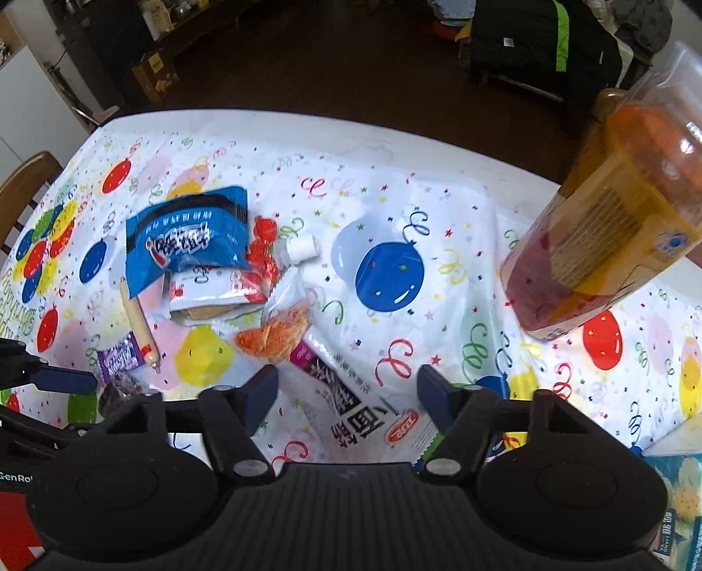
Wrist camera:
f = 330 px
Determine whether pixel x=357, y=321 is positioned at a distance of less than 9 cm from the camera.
no
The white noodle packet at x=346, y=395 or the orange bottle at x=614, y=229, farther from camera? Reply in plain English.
The white noodle packet is the more distant one.
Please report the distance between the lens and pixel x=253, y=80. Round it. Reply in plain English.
151 cm from the camera.
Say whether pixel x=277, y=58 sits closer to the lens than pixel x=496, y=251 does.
no
